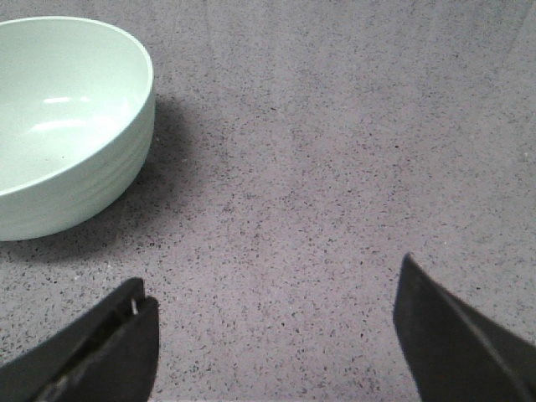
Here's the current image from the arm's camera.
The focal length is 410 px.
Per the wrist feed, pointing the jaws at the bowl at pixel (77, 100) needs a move up.
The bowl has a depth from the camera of 37.7 centimetres.
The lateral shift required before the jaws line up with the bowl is 17.5 centimetres left.
